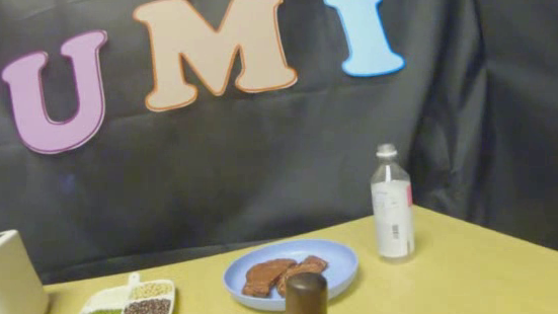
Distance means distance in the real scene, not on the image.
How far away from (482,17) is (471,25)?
0.059m

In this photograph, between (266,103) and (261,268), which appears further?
(266,103)

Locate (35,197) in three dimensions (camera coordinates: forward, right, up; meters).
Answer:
(0.653, -0.606, -0.082)

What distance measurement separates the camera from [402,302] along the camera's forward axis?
347 millimetres

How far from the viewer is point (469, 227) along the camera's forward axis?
54.9 cm

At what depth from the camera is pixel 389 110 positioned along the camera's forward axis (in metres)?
0.825

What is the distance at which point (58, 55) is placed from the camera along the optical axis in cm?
63.0

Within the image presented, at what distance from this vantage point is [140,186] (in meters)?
0.724

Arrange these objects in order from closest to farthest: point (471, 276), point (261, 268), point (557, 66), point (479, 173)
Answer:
point (471, 276) < point (261, 268) < point (557, 66) < point (479, 173)

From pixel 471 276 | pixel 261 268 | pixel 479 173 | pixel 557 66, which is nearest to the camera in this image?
pixel 471 276

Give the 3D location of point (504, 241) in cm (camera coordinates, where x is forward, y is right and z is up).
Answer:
(44.5, 37.9, -15.0)

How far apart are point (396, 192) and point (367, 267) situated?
14.2cm

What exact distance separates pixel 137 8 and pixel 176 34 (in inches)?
5.43

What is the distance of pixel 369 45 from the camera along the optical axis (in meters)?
0.817

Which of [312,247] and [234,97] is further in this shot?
[234,97]

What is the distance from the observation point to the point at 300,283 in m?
0.092

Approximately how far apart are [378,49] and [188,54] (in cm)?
48.1

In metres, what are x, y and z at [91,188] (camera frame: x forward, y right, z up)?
(0.695, -0.446, -0.069)

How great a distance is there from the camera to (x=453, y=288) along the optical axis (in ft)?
1.142

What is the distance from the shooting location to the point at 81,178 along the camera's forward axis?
2.252 feet

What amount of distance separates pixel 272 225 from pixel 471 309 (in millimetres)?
553

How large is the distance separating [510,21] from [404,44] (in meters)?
0.374

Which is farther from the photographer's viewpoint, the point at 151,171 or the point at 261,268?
the point at 151,171
